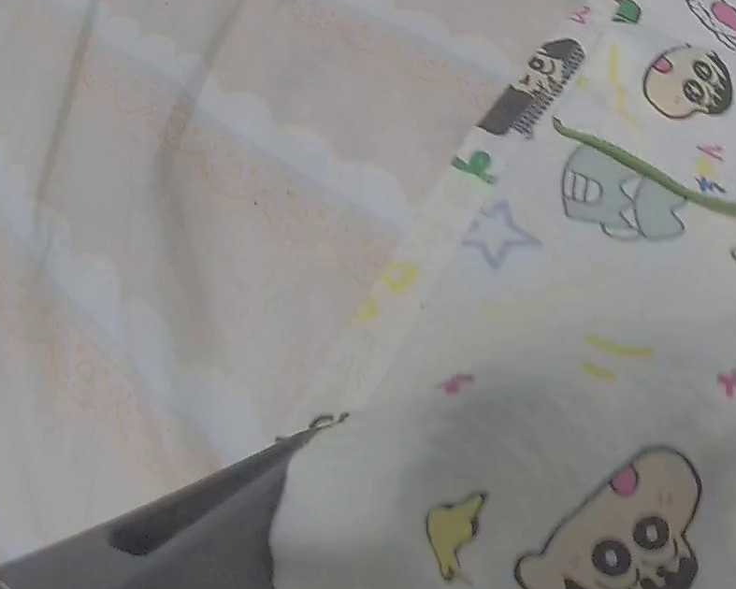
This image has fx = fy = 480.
closer to camera (the spot at (203, 42) vs the spot at (687, 479)) = spot at (687, 479)
sensor-to-spot at (680, 279) distance (cm) = 13.0
the spot at (504, 305) observed depth (cm) = 13.3
